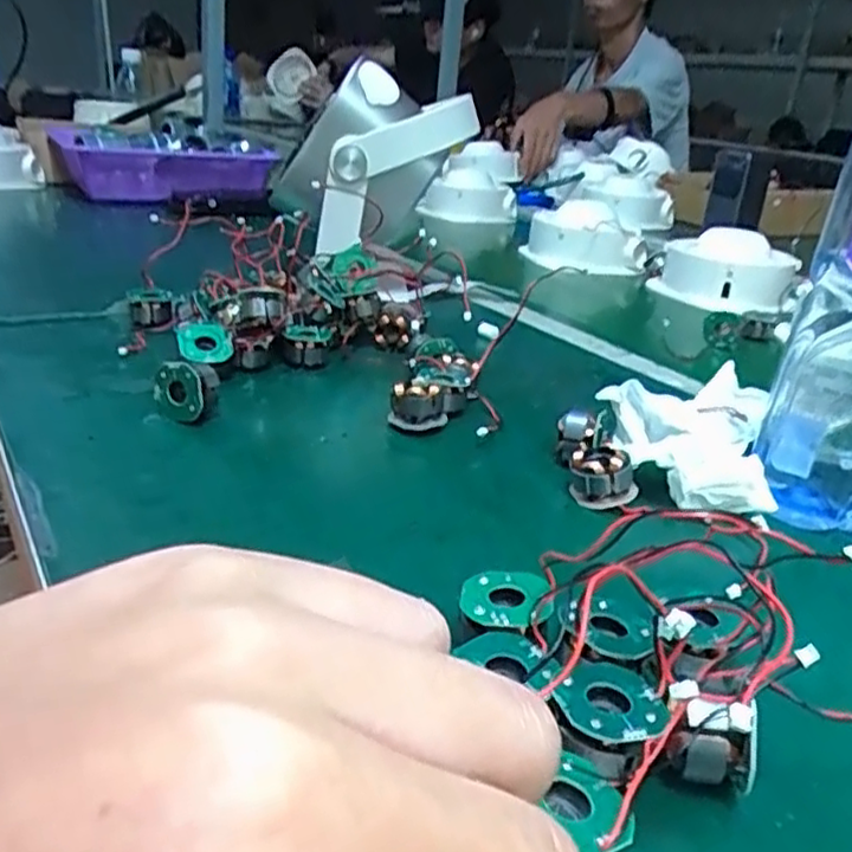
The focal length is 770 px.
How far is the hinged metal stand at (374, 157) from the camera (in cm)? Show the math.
Edge pixels: (272, 205), (470, 97)
Physical size ≈ 18.0 cm
Size in pixels = √((470 − 272)² + (205 − 97)²) = 226 px
Depth = focal length × physical size ÷ size in pixels = 770 × 18.0 ÷ 226 = 61.3 cm
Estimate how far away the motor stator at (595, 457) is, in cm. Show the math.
Edge pixels: (575, 409), (612, 509)
Physical size ≈ 5.2 cm
Size in pixels = √((612 − 575)² + (509 − 409)²) = 107 px
Depth = focal length × physical size ÷ size in pixels = 770 × 5.2 ÷ 107 = 37.4 cm
